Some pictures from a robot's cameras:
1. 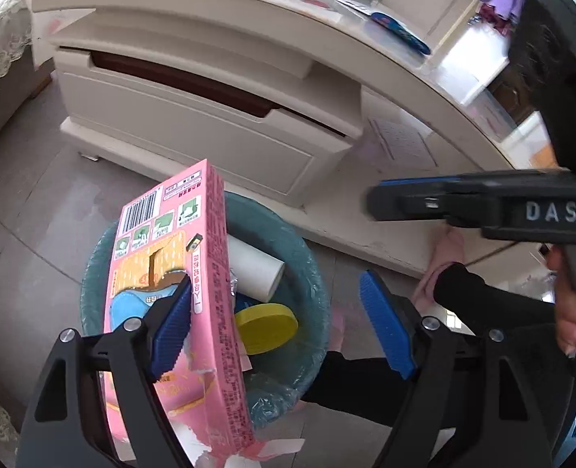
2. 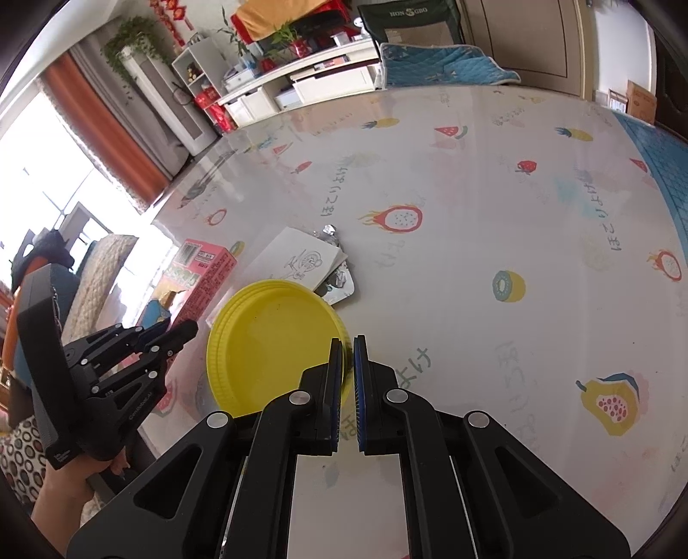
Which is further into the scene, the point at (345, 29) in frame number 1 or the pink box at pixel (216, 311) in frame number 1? The farther one is the point at (345, 29) in frame number 1.
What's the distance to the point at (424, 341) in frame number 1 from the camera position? It's 0.069 m away.
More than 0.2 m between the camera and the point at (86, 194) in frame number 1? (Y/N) Y
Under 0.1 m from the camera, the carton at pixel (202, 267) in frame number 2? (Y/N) N
